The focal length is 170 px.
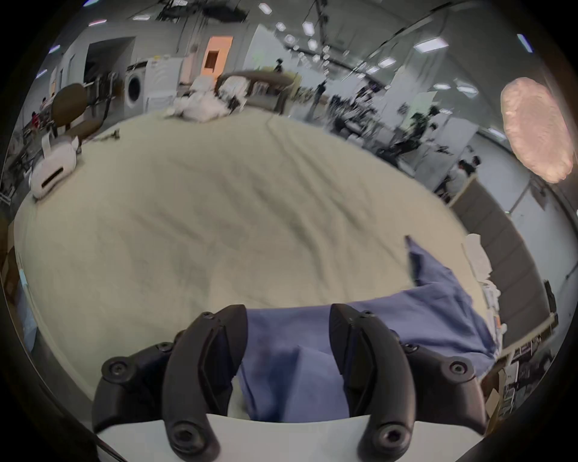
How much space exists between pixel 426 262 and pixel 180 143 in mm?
635

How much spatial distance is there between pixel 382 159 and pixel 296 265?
109.01 inches

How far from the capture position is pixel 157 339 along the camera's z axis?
0.104m

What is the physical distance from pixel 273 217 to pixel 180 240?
13.4 centimetres

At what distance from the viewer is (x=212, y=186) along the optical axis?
257 millimetres

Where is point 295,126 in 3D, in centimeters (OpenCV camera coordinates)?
(2.8, -48.7, 69.3)

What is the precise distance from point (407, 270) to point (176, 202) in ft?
1.364

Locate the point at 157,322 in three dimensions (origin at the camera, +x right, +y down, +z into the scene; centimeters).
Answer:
(-12.5, 8.6, 11.4)

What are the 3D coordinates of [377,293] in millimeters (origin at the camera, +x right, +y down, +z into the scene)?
(129, 91, 217)

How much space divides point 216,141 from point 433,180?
10.992 ft

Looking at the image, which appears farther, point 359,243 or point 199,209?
point 359,243

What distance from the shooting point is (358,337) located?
67 millimetres

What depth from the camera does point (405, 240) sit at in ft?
1.127

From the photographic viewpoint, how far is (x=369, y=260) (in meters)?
0.258

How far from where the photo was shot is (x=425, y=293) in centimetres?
23.0

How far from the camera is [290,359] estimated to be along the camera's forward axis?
129 millimetres

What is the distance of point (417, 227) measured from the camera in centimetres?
42.2

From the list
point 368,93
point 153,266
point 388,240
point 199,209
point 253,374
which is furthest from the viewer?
point 368,93

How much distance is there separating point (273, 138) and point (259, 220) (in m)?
0.372

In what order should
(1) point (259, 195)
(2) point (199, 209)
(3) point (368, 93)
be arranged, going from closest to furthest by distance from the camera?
(2) point (199, 209)
(1) point (259, 195)
(3) point (368, 93)

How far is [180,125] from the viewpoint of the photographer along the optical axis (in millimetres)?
402

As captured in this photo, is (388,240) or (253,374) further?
(388,240)

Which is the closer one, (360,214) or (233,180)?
(233,180)
